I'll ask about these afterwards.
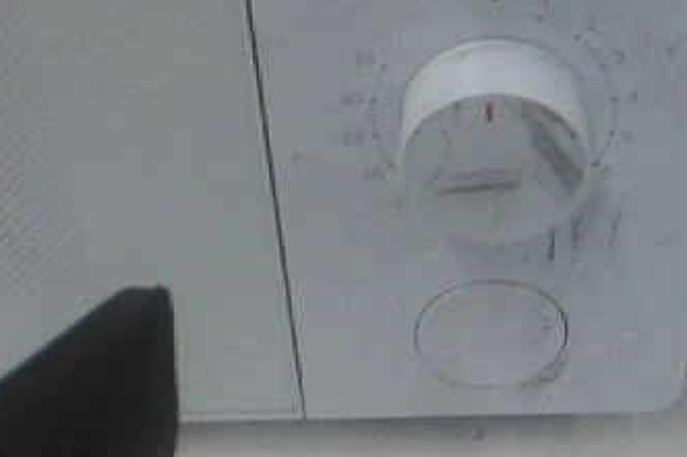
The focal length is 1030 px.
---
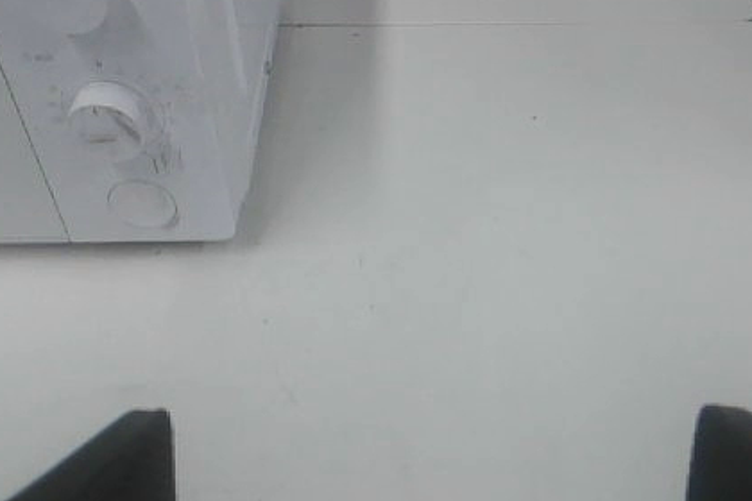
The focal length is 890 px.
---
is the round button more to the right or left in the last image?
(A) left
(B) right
A
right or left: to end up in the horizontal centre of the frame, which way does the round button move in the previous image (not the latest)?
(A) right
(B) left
B
